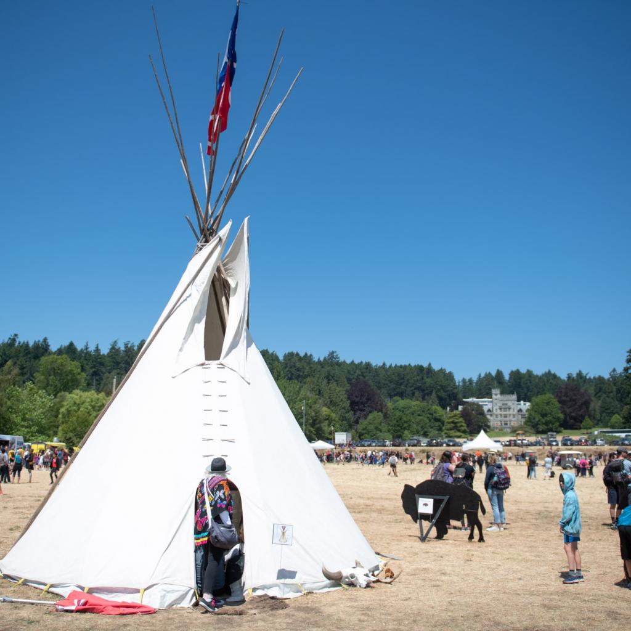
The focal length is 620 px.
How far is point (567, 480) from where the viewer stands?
934 cm

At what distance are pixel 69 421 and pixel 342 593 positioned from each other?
6994cm

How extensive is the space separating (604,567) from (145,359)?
8444 mm

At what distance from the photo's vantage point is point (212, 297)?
11.2m

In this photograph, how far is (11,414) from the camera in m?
71.6

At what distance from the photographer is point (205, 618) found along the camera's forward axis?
6957 mm

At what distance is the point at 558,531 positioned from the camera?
15.1 m

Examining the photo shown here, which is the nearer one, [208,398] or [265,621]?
[265,621]

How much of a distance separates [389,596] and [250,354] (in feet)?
14.0

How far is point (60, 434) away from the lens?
69750 millimetres

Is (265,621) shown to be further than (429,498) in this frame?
No

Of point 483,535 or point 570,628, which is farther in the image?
point 483,535

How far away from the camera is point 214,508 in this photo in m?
7.34

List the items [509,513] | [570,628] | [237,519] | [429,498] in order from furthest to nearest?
[509,513] → [429,498] → [237,519] → [570,628]

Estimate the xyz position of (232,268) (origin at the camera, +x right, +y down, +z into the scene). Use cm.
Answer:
(-143, -81, 1062)

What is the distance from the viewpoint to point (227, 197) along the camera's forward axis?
1112 centimetres

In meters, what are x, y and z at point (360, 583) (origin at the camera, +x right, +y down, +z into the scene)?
(0.62, 3.69, 8.54)

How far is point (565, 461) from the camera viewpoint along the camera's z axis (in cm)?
4550

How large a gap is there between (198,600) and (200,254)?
5.44 meters

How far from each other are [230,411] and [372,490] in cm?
2002

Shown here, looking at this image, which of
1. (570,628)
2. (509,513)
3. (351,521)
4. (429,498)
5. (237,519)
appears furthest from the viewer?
(509,513)

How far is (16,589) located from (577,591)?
757 cm

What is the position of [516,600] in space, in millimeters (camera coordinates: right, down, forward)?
(2634, 3731, 8102)
